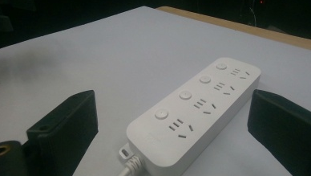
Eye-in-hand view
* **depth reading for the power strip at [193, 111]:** 19.6 cm
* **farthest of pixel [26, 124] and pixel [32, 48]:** Pixel [32, 48]
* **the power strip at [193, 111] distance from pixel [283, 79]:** 18.2 cm
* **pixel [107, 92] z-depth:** 28.2 cm
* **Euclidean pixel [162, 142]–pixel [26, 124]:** 20.1 cm
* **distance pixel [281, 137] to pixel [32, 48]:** 54.1 cm
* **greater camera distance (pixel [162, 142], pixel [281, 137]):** Pixel [162, 142]
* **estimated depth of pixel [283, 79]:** 27.4 cm
